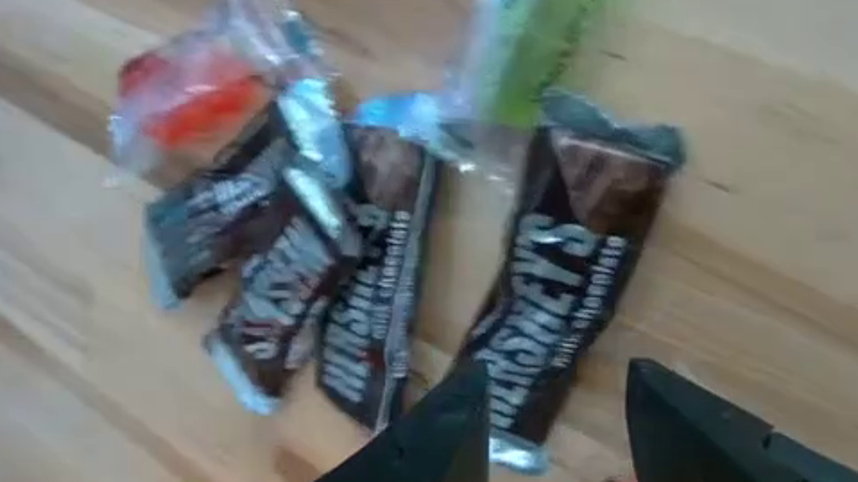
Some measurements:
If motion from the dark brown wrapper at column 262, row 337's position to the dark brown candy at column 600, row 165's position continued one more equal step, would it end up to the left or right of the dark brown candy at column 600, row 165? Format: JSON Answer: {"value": "right"}
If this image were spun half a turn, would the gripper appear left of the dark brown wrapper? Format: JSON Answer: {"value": "yes"}
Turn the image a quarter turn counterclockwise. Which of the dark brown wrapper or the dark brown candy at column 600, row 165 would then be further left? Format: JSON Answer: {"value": "the dark brown candy"}
